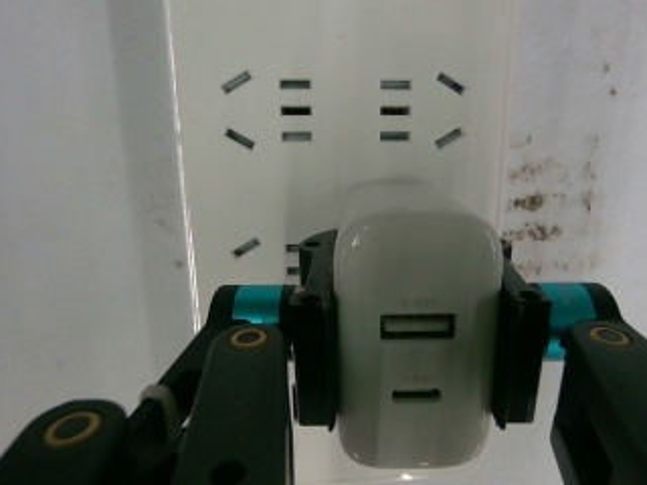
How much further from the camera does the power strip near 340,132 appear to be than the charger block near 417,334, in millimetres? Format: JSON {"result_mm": 33}
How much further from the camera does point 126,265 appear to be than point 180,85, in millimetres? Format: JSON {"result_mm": 40}
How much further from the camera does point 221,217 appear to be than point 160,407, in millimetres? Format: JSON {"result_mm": 50}
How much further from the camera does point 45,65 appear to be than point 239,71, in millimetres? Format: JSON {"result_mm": 26}
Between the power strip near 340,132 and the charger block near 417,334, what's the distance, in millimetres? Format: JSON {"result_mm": 57}
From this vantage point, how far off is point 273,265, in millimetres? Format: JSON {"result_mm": 120}
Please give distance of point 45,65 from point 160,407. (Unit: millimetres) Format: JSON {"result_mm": 117}
